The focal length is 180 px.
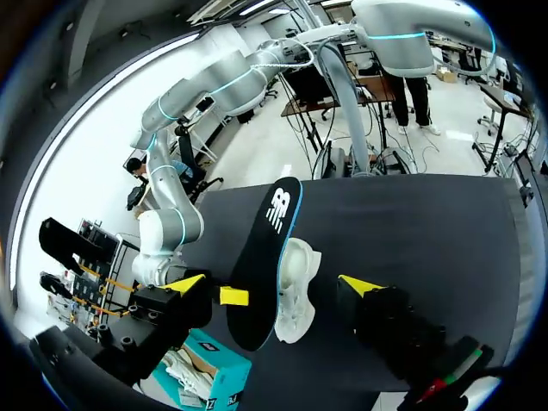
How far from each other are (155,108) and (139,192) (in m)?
2.281

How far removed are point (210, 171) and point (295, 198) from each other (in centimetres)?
309.1

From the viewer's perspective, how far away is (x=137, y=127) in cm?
43.5

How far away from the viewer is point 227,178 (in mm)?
2618

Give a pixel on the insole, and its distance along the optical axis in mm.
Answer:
(262, 258), 232 mm

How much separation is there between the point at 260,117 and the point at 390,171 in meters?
2.930

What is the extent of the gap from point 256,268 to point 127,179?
10.285ft

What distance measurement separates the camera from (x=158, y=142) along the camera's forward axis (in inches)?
20.26

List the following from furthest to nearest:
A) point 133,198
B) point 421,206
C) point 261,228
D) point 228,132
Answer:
point 228,132
point 133,198
point 421,206
point 261,228

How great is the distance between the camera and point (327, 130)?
6.897ft

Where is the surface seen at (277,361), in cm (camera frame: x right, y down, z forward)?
(0.9, 44.8, 38.1)

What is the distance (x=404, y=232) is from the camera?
0.415 meters

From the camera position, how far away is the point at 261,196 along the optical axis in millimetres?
782

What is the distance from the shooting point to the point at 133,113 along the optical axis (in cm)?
215.7

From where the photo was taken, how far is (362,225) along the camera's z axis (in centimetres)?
49.7

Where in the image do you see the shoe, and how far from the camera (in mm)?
(296, 290), 395 mm

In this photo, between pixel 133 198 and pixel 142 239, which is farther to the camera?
pixel 133 198

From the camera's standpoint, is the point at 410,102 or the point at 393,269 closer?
the point at 393,269

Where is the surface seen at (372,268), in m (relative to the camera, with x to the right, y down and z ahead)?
(0.265, 0.167, 0.416)
